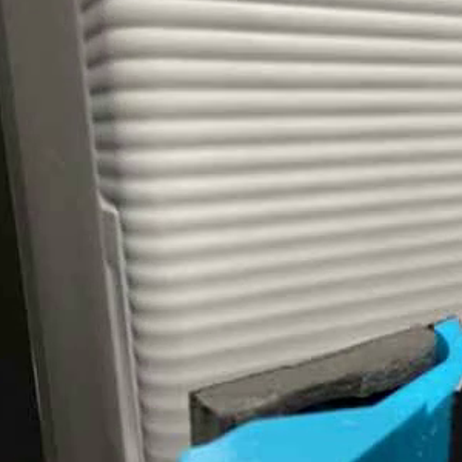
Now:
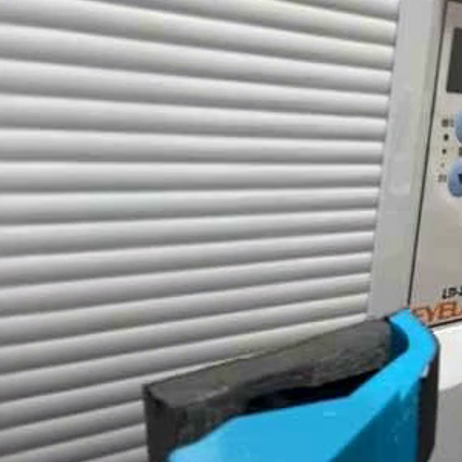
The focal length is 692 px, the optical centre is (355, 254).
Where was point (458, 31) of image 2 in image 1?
out of view
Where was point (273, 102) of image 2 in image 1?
[399, 81]
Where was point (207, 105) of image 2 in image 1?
[340, 88]
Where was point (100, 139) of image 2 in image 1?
[251, 125]
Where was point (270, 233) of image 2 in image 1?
[406, 208]
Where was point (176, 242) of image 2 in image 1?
[322, 219]
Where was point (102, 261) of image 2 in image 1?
[259, 238]
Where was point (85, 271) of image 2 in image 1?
[245, 248]
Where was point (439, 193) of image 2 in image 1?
out of view
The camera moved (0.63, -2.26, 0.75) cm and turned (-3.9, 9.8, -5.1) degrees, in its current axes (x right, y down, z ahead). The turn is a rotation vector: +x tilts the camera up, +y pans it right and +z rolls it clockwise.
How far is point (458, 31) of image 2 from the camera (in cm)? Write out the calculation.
Match in image 1: out of view, so can't triangulate
Depth by eye ≈ 22.9 cm
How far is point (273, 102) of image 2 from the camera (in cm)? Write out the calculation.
Match in image 1: (399, 81)
Lens distortion: small
Without the rotation = (399, 81) rotated by (3.9, -9.8, 5.1) degrees = (298, 29)
Parallax in y = 29 - 102 = -73 px
Pixels from centre = 29 - 254 = -225 px
Depth = (focal length * move down - pixels from centre * move ahead) / parallax = (692 * (-2.26) - (-225) * 0.75) / (-73) = (-1563.92 - (-168.75)) / (-73) = -1395.17 / (-73) = 19.1 cm
